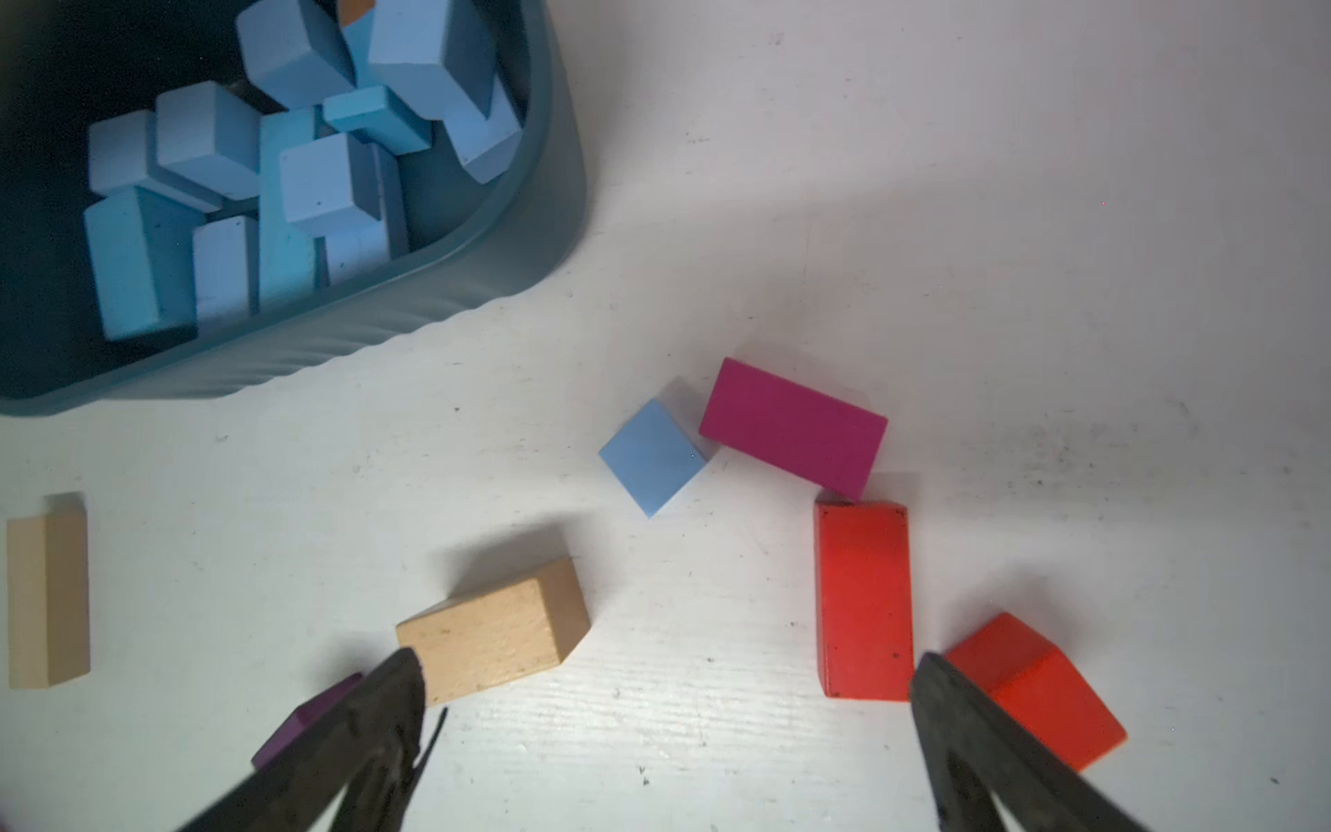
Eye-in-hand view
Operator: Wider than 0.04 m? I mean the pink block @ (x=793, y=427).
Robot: nope
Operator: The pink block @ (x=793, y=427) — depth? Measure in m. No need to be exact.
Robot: 0.17 m
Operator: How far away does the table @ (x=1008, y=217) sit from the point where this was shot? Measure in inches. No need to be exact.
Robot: 7 in
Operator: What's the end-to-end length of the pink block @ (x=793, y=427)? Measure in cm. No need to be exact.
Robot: 6 cm
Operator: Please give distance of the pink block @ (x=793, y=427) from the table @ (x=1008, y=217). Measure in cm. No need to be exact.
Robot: 11 cm
